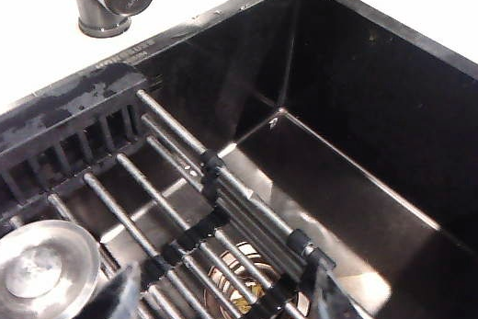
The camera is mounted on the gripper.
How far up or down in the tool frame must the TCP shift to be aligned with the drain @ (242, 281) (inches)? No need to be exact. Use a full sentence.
For the arm to point straight at the drain @ (242, 281), its up/down shift in the tool frame is 8 inches down.
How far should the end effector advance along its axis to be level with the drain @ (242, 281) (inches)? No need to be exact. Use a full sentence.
The along-axis distance from the fingertips to the drain @ (242, 281) works out to 6 inches.
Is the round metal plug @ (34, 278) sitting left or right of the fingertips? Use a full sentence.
Horizontally, the round metal plug @ (34, 278) is offset from the gripper to the left.
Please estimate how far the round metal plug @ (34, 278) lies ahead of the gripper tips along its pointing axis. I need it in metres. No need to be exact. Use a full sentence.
Looking down the gripper's axis, the fingertips are behind the round metal plug @ (34, 278) by 0.13 metres.
